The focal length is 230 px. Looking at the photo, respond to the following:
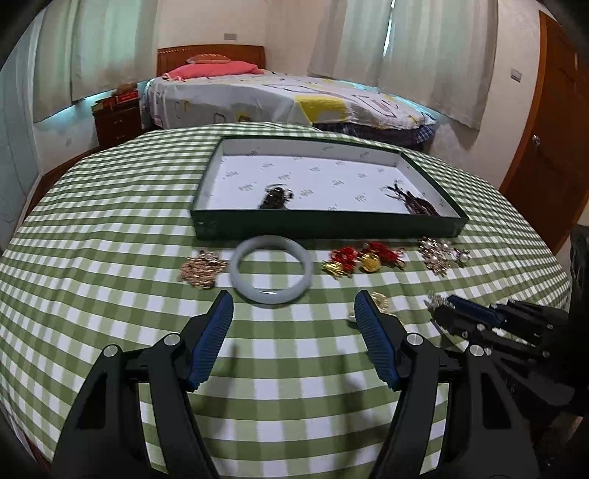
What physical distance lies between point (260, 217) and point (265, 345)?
0.344 ft

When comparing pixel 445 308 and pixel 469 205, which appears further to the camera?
pixel 469 205

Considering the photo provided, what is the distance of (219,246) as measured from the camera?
20.3 cm

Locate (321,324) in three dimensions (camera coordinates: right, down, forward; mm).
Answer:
(20, 64, 158)

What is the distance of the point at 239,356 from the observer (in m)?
0.13

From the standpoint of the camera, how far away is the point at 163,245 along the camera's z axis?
19.4cm

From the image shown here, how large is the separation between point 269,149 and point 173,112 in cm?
127.9

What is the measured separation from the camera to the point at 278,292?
0.17 meters

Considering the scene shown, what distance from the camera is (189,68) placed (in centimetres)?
148.0

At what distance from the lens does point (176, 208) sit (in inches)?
9.34

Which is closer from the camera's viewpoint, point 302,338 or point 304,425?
point 304,425

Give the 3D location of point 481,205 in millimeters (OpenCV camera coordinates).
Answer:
(411, -71, 370)

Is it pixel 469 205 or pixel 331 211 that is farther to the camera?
pixel 469 205

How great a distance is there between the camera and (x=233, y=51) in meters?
1.92

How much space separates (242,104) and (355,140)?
0.46 meters

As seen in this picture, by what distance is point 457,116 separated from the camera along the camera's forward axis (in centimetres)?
116.7

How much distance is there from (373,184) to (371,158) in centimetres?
9.0
